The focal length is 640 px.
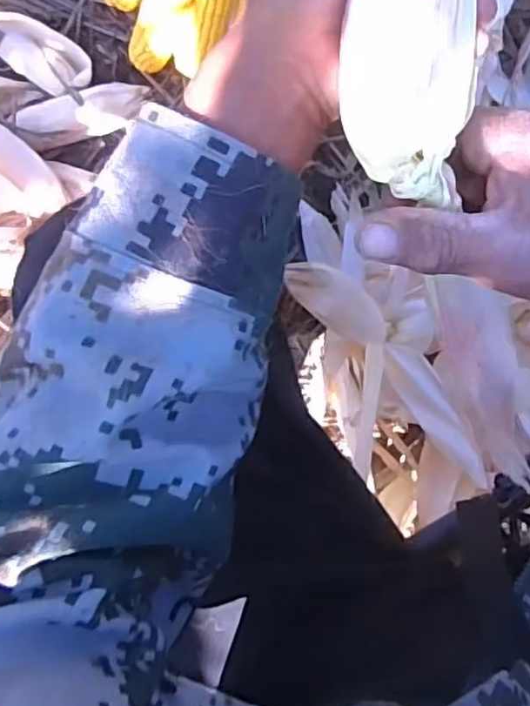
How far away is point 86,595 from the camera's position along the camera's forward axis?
28.3 cm

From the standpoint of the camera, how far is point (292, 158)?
0.922 ft

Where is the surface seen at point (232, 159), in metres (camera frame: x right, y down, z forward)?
(-0.014, -0.082, 0.266)

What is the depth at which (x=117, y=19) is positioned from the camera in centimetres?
81.3

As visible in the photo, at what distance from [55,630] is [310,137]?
0.725ft

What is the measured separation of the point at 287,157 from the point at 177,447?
134 millimetres

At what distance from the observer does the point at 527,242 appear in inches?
9.75

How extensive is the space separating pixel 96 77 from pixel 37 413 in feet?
2.154

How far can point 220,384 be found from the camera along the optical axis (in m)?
0.288

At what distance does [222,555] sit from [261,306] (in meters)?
0.131

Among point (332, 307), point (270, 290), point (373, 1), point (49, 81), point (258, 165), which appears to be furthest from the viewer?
point (49, 81)

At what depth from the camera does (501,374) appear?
33.8 centimetres

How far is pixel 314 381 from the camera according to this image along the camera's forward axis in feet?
2.770

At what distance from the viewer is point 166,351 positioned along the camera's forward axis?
278 millimetres

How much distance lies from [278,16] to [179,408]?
17.2cm

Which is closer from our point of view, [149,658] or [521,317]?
[149,658]

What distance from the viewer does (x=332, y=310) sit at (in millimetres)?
546

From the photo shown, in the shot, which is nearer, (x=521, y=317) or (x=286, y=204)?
(x=286, y=204)

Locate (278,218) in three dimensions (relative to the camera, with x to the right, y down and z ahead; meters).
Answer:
(0.007, -0.062, 0.287)

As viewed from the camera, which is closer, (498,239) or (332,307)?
(498,239)

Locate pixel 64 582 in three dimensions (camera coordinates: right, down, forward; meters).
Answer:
(-0.077, 0.087, 0.290)

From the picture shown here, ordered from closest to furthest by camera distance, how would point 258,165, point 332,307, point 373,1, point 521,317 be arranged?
point 373,1
point 258,165
point 332,307
point 521,317
